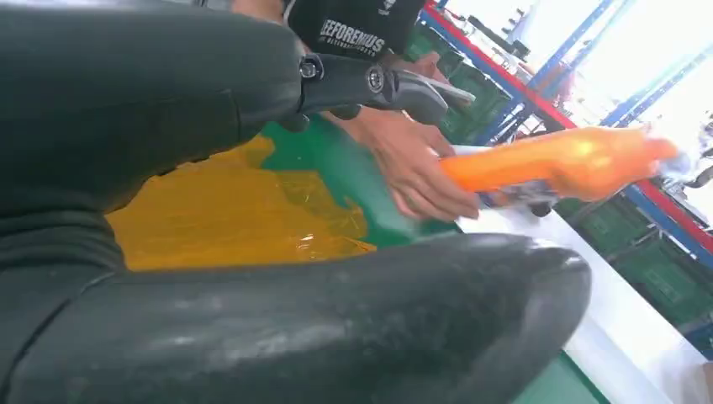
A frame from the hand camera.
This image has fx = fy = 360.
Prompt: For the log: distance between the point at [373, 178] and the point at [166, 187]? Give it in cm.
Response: 31.5 centimeters

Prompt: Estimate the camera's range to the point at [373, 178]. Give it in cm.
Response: 57.6 centimeters

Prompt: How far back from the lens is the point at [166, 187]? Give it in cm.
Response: 33.6 centimeters

